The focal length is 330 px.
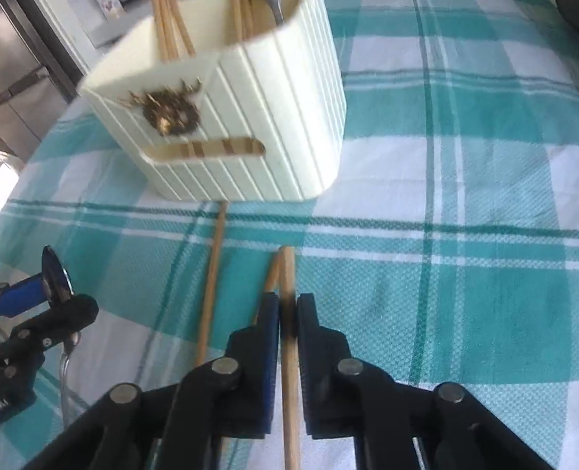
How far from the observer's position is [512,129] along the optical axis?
20.8 cm

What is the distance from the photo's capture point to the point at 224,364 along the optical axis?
0.07 meters

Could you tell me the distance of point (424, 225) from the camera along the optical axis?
19.6 centimetres

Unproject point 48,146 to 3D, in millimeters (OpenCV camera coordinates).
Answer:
(-406, -143, 427)

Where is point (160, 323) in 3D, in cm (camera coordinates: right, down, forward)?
(-8.9, 6.3, 21.0)

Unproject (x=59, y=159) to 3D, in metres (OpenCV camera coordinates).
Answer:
(-0.338, -0.106, 0.385)

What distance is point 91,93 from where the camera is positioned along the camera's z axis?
164mm

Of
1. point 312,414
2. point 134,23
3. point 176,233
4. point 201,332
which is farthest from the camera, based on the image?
point 134,23

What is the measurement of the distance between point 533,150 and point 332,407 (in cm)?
24.0

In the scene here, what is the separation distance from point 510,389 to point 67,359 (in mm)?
305

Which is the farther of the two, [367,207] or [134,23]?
[134,23]

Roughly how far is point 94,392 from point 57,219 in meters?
0.22

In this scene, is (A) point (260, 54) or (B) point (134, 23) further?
(B) point (134, 23)

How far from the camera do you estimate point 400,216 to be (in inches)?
8.02

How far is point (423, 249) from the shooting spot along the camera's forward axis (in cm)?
18.8

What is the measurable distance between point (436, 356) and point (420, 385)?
0.02 metres

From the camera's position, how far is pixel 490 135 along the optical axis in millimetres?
211

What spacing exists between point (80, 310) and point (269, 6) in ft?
0.76

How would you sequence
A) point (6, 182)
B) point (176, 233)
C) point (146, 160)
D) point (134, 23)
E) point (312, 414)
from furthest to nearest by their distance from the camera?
point (6, 182)
point (134, 23)
point (176, 233)
point (146, 160)
point (312, 414)

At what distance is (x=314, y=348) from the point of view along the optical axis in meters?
0.09

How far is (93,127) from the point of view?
1.306 feet

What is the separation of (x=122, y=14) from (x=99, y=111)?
2.239 feet

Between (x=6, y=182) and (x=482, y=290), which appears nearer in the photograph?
(x=482, y=290)
